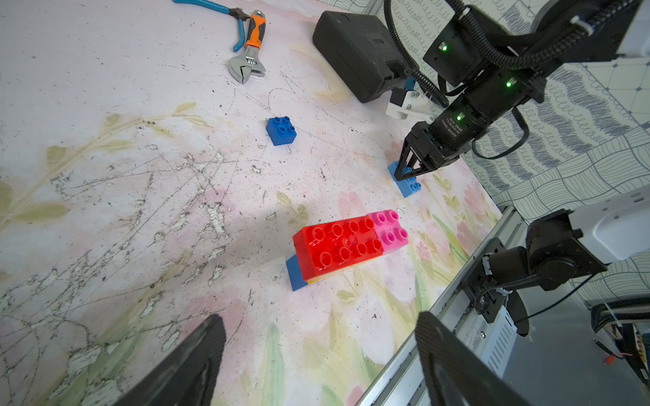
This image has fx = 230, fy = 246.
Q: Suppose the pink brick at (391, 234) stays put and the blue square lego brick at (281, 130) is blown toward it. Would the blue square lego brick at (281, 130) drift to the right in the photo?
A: Yes
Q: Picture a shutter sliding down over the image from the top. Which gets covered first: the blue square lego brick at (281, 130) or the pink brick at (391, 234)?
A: The blue square lego brick
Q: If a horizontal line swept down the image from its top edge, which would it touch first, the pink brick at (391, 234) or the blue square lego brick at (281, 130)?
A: The blue square lego brick
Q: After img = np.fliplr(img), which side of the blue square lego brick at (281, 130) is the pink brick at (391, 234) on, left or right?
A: Left
